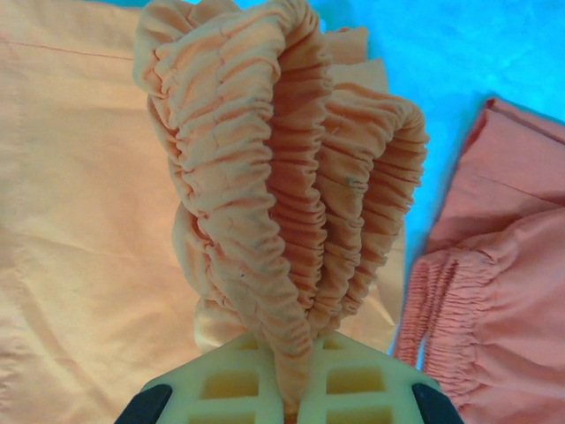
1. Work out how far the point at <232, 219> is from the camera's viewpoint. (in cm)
~7.0cm.
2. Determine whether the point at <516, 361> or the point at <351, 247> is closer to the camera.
The point at <351, 247>.
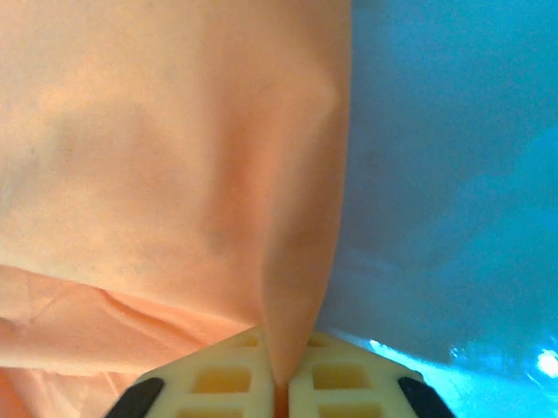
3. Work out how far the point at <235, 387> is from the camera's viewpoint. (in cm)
~7.1cm.
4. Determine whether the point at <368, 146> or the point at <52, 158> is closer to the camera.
The point at <368, 146>.
